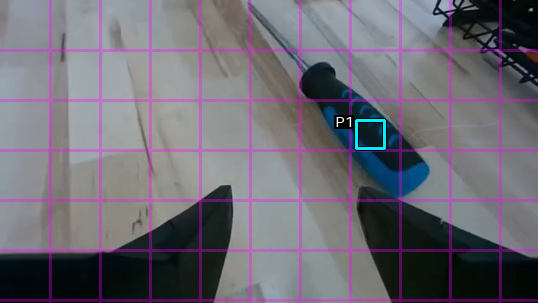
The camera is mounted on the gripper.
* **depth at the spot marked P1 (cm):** 18.2
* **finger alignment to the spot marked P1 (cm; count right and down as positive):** (5.5, -0.3)
